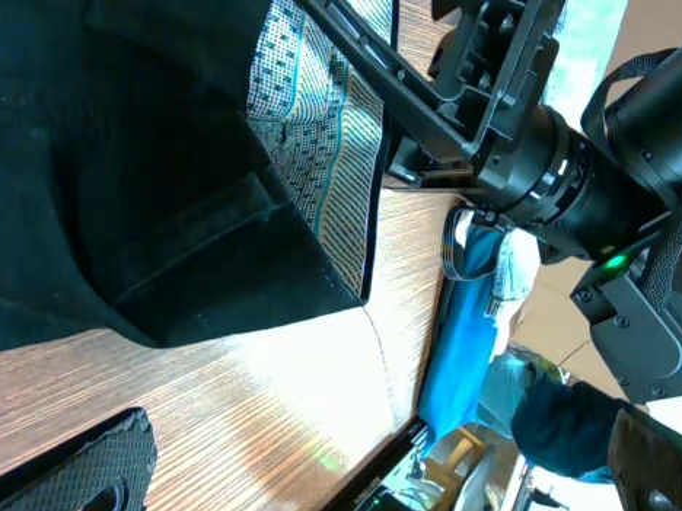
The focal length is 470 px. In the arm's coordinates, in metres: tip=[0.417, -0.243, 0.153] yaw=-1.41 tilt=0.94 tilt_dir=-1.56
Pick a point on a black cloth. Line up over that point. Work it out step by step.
Black cloth: at (111, 219)
Where the gripper would land: (36, 209)
Offset right in the image ~ 0.023 m
Offset up in the image ~ -0.013 m
Image right, in the arm's axes = (cos(yaw), sin(yaw)) = (cos(-1.41), sin(-1.41)) = (0.160, -0.987)
Image up, in the arm's axes = (-sin(yaw), cos(yaw)) = (0.987, 0.160)
Move = offset right * image right + offset up * image up = 0.023 * (0.160, -0.987) + (-0.013) * (0.987, 0.160) = (-0.009, -0.025) m
Target = tip + move = (0.417, -0.243) + (-0.009, -0.025) = (0.408, -0.268) m
Distance to move = sqrt((-0.009)**2 + (-0.025)**2) = 0.027 m
Lined up already (within 0.02 m)? 0.027 >= 0.02, so no
